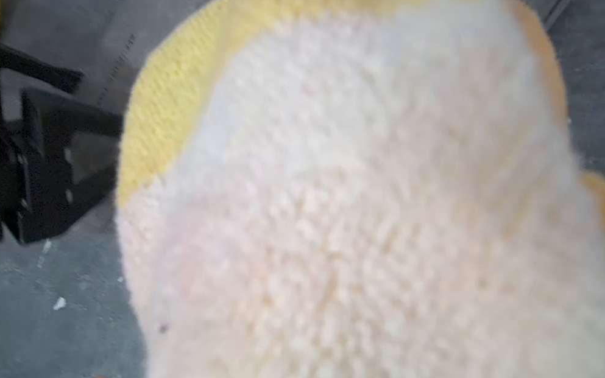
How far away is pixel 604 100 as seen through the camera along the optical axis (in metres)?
0.185

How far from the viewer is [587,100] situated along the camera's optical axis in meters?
0.189

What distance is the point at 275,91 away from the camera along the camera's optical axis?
5.7cm

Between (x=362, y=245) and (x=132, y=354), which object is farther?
(x=132, y=354)

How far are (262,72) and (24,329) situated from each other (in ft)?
1.147

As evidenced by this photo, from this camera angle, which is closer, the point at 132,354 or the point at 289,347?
the point at 289,347

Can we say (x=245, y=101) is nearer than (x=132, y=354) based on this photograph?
Yes

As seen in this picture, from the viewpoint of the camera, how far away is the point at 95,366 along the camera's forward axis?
284 millimetres

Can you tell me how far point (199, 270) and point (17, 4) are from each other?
0.496 meters

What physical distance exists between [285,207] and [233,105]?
1.8 centimetres

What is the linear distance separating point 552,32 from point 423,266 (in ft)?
0.702

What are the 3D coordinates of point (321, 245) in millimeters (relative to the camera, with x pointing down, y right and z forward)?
(6, 3, 49)

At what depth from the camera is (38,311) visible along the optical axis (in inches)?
12.66

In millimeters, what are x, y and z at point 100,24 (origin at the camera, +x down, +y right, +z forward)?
(-127, -167, 376)

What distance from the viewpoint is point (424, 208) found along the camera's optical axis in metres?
0.047

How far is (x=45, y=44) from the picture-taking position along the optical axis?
0.405 metres

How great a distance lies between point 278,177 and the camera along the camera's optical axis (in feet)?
0.175

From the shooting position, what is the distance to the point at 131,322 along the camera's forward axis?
28.0 cm

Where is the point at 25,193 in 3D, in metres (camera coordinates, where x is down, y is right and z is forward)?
(0.003, -0.126, 0.205)

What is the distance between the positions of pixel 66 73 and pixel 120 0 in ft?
0.376
